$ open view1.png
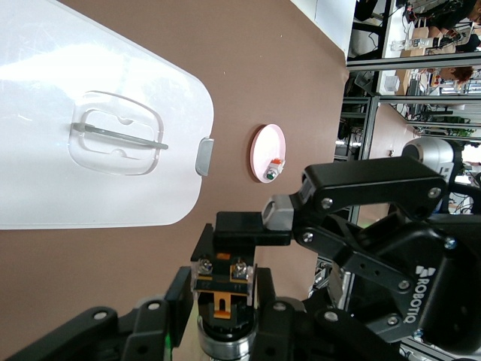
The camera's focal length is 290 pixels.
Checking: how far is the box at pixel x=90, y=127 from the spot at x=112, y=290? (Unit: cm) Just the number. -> 36.8
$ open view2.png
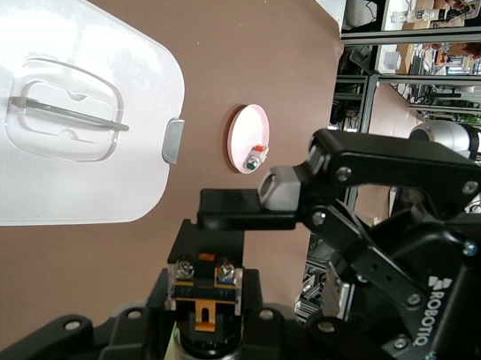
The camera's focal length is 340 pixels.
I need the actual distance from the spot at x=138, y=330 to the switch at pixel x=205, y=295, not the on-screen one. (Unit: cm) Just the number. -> 2.6
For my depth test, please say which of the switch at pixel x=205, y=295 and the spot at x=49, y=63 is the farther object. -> spot at x=49, y=63
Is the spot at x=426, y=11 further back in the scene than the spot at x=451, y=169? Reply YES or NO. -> YES
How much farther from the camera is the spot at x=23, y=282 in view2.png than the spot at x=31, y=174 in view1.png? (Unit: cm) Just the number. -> 19.6
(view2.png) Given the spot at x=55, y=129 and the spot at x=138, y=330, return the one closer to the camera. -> spot at x=138, y=330
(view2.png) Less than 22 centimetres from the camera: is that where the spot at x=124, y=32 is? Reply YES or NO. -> NO
